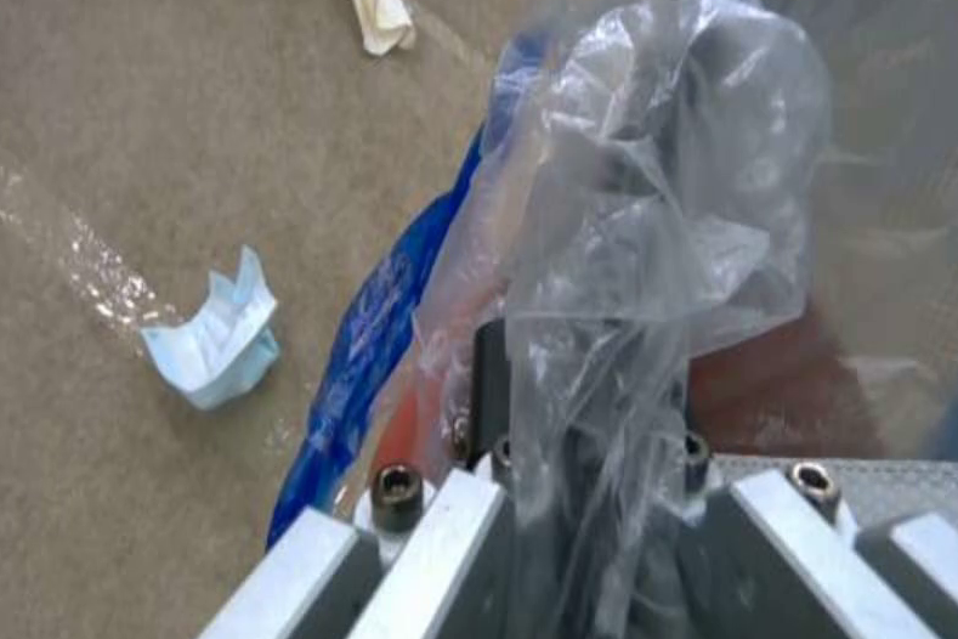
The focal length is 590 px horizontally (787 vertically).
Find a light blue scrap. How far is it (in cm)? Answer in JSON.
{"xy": [217, 338], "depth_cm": 48.8}
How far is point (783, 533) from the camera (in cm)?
7.6
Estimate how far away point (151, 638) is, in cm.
38.4
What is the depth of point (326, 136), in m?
0.681
